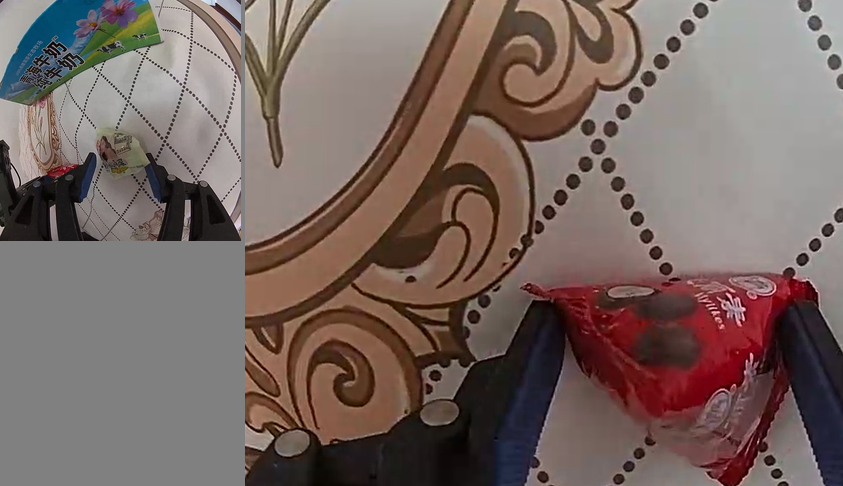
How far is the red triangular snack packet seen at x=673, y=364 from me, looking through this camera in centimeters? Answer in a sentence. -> From where the picture was taken, the red triangular snack packet seen at x=673, y=364 is about 10cm away.
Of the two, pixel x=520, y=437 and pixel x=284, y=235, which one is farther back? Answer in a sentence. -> Of pixel x=520, y=437 and pixel x=284, y=235, the camera is farther from pixel x=284, y=235.
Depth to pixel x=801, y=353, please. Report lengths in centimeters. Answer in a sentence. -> From the lens, pixel x=801, y=353 is about 9cm away.
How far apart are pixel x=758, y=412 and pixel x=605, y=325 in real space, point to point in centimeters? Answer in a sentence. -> The Euclidean distance from pixel x=758, y=412 to pixel x=605, y=325 measures 4cm.
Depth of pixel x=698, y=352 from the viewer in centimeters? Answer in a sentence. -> The range from the camera to pixel x=698, y=352 is 10cm.
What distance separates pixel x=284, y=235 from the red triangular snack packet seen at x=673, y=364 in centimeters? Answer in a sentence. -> The estimated distance from the red triangular snack packet seen at x=673, y=364 to pixel x=284, y=235 is 10cm.
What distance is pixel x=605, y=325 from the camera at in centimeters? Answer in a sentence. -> In camera coordinates, pixel x=605, y=325 has a depth of 10cm.
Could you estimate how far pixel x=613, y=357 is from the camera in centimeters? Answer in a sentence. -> The camera is separated from pixel x=613, y=357 by 10cm.
